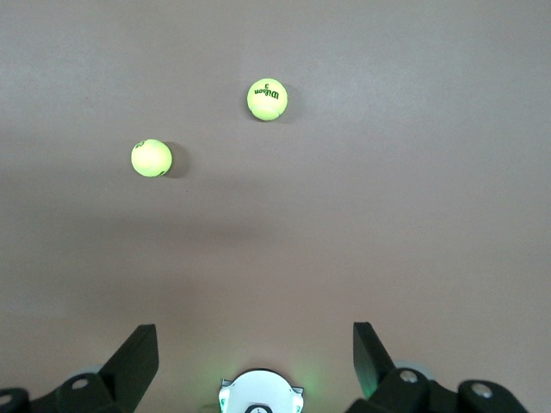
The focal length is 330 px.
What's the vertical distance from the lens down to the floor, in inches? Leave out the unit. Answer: 24.7
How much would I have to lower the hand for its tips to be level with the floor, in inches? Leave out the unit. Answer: 19.0
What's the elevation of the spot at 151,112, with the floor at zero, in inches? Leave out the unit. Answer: 0.0
